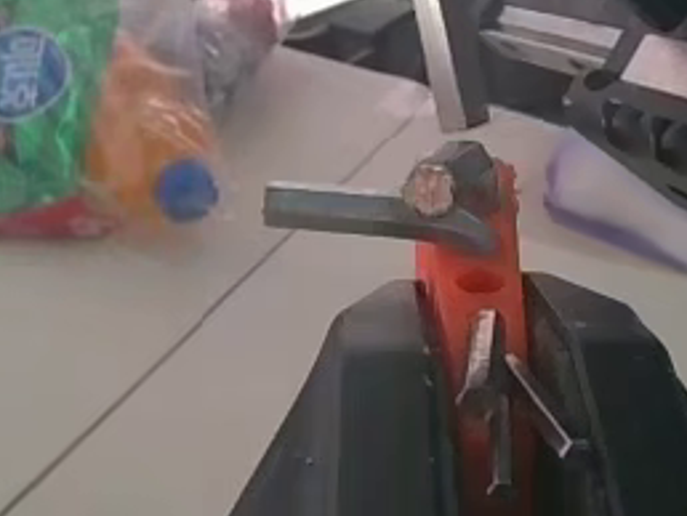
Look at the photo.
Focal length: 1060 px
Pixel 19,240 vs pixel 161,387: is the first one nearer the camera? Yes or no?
No.
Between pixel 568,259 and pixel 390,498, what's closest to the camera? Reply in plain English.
Measured from the camera, the closer of pixel 568,259 and pixel 390,498 is pixel 390,498.
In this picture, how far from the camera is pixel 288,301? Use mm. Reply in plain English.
Looking through the camera, pixel 288,301 is about 467mm away.
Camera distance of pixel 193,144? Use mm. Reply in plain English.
The z-distance from the camera to pixel 193,144 is 492mm.
